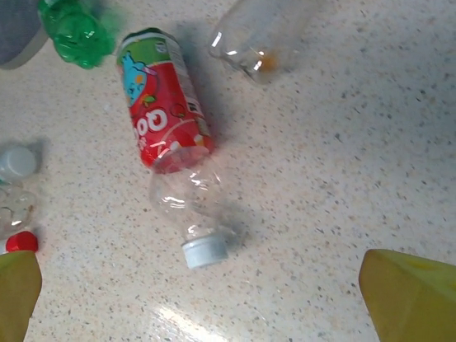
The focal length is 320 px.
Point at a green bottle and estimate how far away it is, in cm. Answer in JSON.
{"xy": [77, 25], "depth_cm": 36.7}
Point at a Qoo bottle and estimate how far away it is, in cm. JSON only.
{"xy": [164, 123], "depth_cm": 24.4}
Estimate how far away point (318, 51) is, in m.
0.256
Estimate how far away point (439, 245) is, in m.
0.187
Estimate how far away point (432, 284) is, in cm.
6.8
